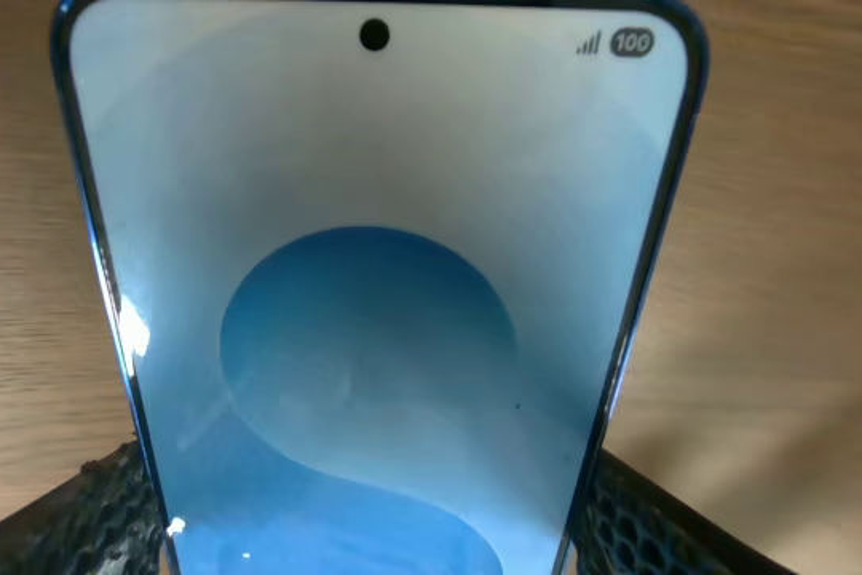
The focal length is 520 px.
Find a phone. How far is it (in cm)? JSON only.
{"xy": [379, 170], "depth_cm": 6.7}
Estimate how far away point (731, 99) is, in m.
0.175
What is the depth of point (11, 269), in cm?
15.6
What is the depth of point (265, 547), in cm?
9.2
